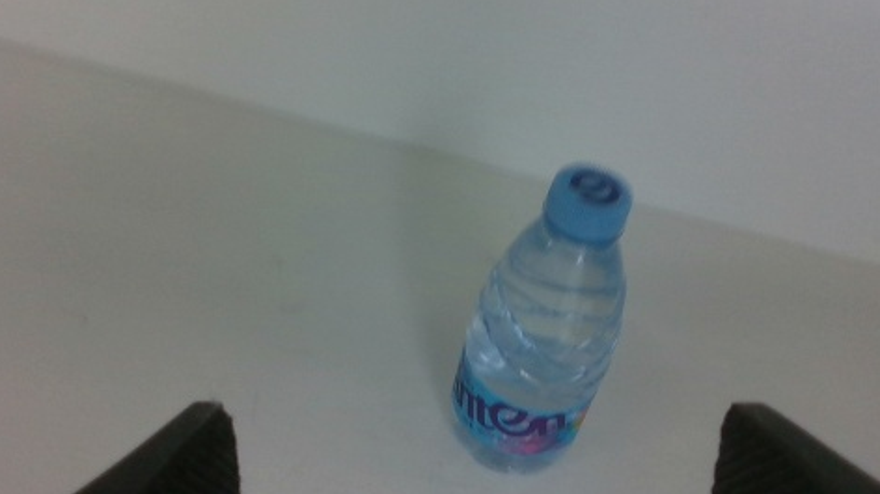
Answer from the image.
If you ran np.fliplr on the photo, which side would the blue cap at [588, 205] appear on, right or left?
left

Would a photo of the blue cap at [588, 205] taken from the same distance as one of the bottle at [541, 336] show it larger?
no

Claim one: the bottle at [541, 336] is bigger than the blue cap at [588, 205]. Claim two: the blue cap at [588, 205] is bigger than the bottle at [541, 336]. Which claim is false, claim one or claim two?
claim two

